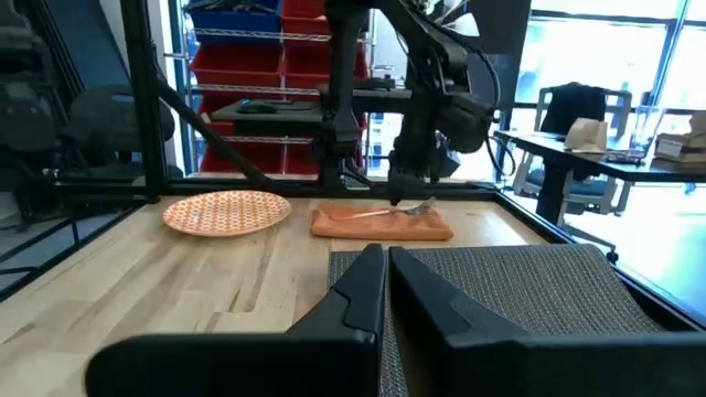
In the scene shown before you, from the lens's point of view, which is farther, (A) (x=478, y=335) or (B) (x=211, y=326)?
(B) (x=211, y=326)

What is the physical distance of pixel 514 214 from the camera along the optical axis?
721 mm

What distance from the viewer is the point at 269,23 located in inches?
97.37

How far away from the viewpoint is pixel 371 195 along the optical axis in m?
0.78

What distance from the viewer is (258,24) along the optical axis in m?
2.47

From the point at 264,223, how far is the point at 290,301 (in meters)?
0.22

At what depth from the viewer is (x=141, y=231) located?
563 millimetres

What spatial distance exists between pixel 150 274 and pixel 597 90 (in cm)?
241.3

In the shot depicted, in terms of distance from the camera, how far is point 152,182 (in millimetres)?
717

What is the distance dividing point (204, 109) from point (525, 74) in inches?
111.51

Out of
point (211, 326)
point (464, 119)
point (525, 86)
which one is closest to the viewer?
point (211, 326)

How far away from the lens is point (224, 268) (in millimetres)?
462

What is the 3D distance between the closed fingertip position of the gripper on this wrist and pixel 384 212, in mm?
551

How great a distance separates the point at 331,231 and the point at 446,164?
0.21 meters

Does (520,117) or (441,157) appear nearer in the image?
(441,157)

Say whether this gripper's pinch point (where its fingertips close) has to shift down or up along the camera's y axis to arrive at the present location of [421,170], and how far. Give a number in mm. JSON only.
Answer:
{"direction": "up", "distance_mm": 65}

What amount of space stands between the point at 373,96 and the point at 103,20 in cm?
304.2

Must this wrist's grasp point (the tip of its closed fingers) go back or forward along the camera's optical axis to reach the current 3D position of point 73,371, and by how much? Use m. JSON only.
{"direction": "forward", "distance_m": 0.187}

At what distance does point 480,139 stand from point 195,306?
16.43 inches

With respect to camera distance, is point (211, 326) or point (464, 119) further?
point (464, 119)

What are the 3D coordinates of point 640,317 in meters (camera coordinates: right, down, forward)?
(0.304, 0.123, 0.377)

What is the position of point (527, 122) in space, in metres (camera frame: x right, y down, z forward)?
(1.709, -0.767, 3.515)

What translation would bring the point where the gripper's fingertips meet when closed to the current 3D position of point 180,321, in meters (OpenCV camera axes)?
(-0.187, 0.104, 0.253)

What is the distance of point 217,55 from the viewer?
8.328 ft

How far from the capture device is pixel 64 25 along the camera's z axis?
7.734 ft

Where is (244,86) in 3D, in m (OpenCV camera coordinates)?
(-0.779, -0.812, 2.544)

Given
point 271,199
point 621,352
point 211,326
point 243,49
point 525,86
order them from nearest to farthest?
1. point 621,352
2. point 211,326
3. point 271,199
4. point 243,49
5. point 525,86
